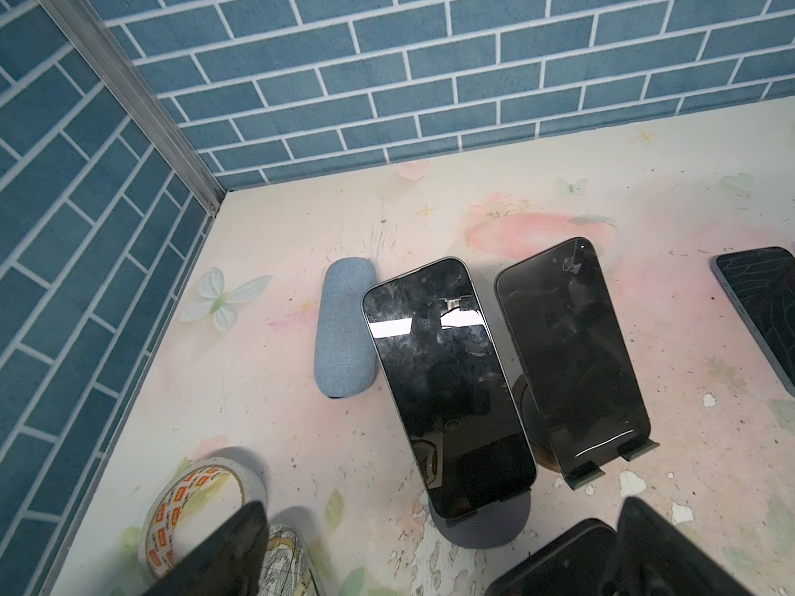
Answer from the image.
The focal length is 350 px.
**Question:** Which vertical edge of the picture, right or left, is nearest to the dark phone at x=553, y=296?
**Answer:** right

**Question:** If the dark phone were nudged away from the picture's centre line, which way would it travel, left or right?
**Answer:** right

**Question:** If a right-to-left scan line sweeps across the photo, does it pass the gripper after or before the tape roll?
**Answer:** before

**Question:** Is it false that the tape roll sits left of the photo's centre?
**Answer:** no

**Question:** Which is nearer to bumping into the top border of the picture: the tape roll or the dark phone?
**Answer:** the dark phone

